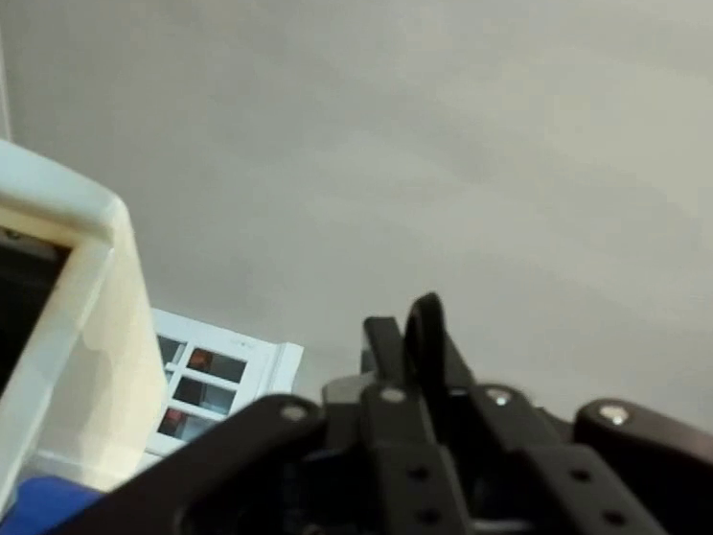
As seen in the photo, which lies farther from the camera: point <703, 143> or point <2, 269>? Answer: point <703, 143>
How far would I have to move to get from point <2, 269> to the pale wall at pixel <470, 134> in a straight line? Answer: approx. 1.54 metres
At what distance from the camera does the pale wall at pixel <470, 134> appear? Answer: approx. 1.72 metres
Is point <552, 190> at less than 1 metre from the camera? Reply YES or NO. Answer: NO
